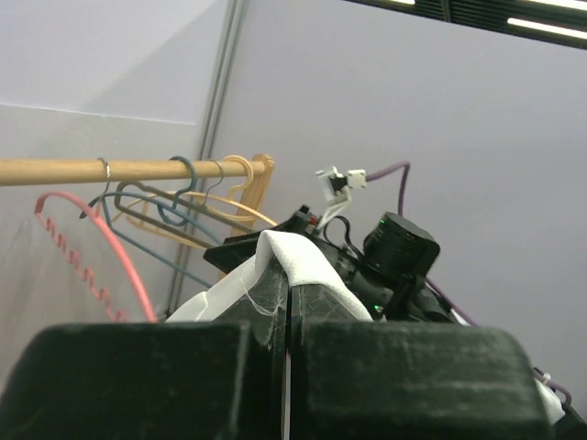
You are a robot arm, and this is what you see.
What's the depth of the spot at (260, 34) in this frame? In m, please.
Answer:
0.839 m, roughly.
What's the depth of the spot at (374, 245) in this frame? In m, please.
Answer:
0.387 m, roughly.
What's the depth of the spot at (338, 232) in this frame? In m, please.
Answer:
0.836 m, roughly.
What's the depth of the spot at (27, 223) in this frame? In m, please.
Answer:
0.622 m, roughly.
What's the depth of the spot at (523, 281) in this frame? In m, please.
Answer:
0.712 m, roughly.
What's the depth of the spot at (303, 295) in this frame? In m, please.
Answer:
0.099 m, roughly.
